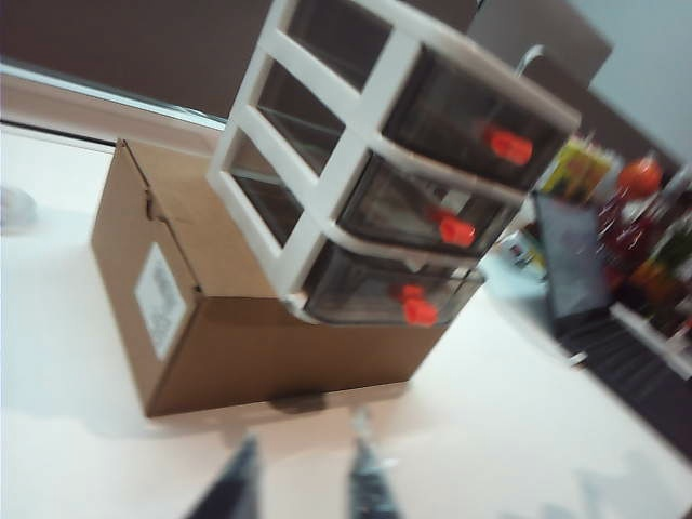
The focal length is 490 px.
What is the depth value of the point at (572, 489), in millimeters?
430 millimeters
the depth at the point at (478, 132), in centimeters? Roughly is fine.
26 centimeters
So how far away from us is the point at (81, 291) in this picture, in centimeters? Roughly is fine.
33 centimeters
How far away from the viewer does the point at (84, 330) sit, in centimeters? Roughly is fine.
31 centimeters
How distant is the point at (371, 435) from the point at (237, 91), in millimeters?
529 millimeters
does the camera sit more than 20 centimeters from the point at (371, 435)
Yes
